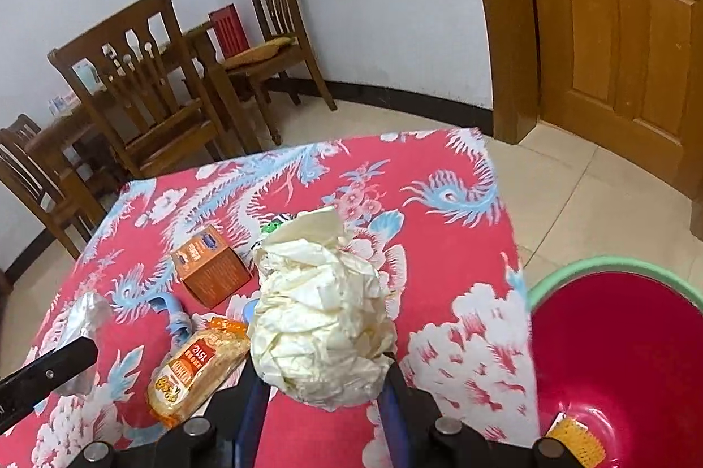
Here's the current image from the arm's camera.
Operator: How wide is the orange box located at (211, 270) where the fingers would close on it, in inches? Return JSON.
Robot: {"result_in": 2.0}
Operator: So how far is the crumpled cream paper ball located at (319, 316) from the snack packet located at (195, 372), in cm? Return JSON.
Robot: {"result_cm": 16.9}
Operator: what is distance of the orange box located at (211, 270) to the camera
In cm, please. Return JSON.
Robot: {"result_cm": 27.5}
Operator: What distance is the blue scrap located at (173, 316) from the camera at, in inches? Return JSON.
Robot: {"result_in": 10.9}
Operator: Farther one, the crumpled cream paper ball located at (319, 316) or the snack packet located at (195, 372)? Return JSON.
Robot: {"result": "snack packet"}
